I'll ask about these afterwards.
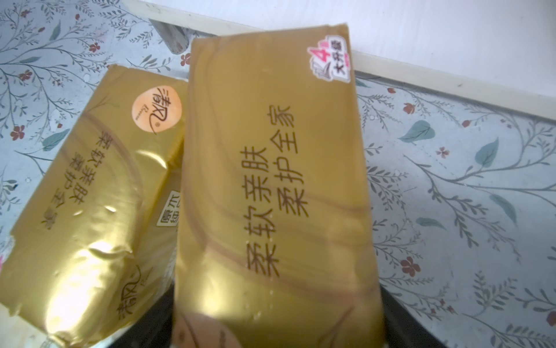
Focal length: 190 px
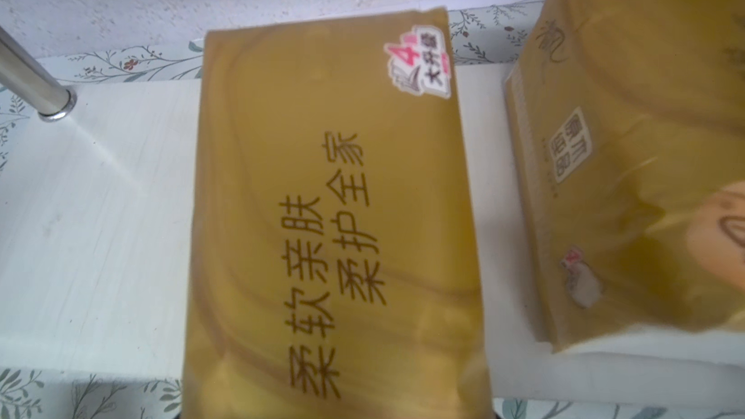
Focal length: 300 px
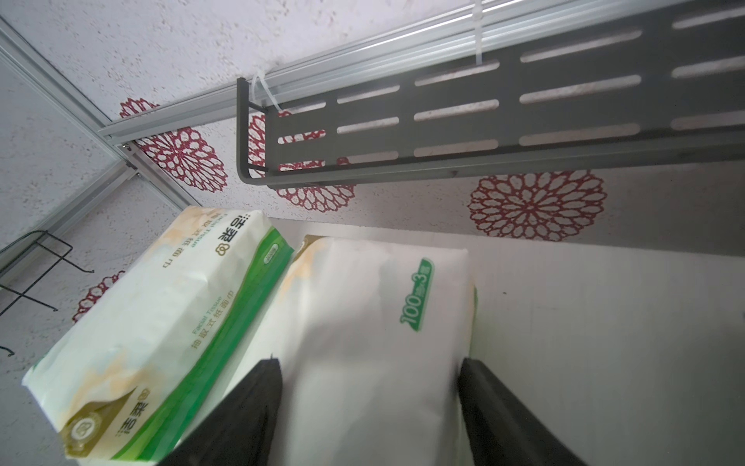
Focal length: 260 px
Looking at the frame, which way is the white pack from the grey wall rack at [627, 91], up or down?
down
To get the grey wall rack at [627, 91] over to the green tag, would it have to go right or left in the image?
left
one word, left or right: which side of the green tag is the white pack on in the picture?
left
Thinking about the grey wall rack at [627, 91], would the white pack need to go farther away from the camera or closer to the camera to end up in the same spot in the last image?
farther
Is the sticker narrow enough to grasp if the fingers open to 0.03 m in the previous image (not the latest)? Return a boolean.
True
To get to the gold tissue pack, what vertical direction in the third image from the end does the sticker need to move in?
down
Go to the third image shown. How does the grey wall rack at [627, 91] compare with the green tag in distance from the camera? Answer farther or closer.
farther
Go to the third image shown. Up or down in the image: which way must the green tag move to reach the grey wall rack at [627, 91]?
up
